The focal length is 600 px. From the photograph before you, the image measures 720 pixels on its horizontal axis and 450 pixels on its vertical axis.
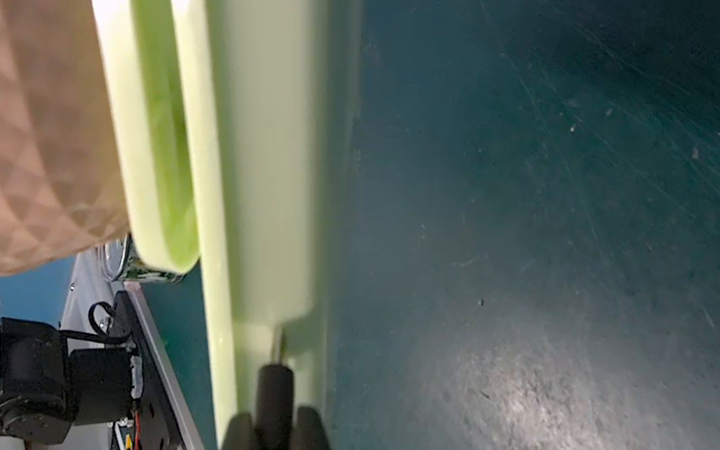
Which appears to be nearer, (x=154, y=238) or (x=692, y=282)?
(x=154, y=238)

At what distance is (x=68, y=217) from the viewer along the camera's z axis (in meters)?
0.097

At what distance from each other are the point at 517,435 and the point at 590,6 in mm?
166

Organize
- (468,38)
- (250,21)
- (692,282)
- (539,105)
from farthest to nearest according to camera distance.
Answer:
(468,38) → (539,105) → (692,282) → (250,21)

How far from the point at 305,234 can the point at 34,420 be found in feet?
1.748

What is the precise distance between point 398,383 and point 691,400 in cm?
13.5

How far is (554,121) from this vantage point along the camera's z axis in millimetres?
264

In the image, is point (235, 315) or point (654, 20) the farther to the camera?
point (654, 20)

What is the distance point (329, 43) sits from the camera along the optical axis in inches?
3.09

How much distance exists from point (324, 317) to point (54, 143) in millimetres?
51

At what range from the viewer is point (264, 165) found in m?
0.083

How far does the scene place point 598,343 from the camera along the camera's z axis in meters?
0.251

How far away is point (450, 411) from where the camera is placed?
30.3cm

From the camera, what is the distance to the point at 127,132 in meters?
0.081

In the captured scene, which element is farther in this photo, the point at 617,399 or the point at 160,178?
the point at 617,399

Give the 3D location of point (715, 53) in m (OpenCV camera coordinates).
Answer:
(0.118, -0.056, 0.220)

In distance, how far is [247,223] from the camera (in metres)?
0.088

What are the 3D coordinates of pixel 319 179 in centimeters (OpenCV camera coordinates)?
(-0.6, -0.7, 8.9)

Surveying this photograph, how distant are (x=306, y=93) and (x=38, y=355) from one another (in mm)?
544

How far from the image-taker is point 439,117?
0.311 m

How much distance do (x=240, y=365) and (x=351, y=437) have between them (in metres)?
0.268

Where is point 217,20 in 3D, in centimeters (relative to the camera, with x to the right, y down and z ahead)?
(-1.8, -2.4, 7.1)

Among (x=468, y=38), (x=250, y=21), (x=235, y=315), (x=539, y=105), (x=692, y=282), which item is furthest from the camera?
(x=468, y=38)
